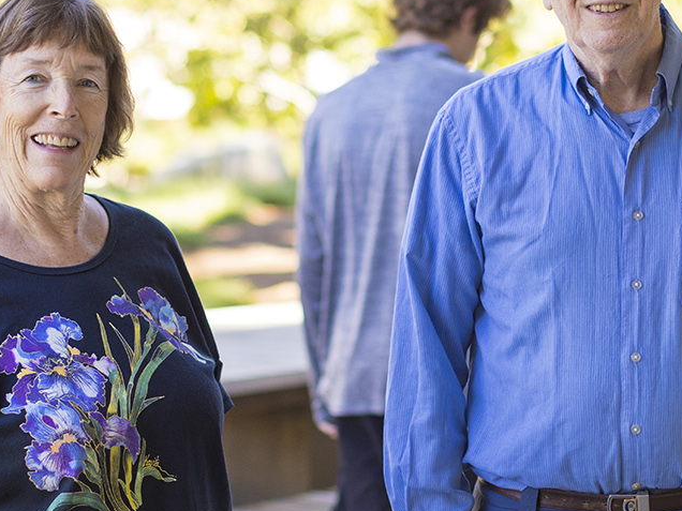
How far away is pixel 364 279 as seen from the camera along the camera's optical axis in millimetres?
4294

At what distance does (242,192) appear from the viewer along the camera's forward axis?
2533 centimetres

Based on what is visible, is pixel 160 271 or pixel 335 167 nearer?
pixel 160 271

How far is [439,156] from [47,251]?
64 centimetres

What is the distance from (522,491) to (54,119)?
919 millimetres

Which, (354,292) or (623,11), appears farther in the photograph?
(354,292)

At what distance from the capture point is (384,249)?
14.0 ft

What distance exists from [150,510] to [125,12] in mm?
20872

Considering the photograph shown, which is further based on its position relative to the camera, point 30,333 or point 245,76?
point 245,76

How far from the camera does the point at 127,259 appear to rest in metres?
2.58

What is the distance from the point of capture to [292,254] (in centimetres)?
1946

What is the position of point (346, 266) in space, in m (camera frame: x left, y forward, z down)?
(-0.02, 4.35, 0.03)

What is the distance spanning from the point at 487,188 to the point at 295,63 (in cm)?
1700

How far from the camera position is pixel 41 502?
2331mm

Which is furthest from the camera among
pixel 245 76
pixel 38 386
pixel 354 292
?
pixel 245 76

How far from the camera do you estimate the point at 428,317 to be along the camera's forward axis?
2.61 meters

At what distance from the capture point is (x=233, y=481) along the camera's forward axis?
6.16 metres

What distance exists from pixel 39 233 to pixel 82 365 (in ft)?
0.80

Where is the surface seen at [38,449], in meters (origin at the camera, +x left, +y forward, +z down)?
(0.43, 2.32, 0.28)

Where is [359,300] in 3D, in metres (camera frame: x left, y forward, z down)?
(-0.05, 4.29, 0.12)

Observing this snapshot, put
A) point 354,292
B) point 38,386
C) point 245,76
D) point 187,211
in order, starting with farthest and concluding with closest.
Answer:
point 187,211 > point 245,76 > point 354,292 > point 38,386

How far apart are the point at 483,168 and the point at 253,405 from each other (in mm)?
3649

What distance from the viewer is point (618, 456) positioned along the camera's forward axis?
2455mm
